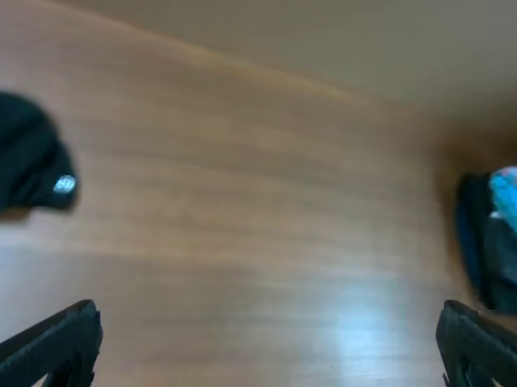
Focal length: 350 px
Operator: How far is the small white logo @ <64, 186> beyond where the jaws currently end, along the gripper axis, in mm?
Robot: Looks like 316 mm.
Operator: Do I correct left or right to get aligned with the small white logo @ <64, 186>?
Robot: My answer: left.
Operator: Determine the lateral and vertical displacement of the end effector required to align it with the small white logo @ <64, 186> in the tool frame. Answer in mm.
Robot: It's 256 mm to the left and 107 mm down.
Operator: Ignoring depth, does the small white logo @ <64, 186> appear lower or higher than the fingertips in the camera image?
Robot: The small white logo @ <64, 186> is higher in the camera image.
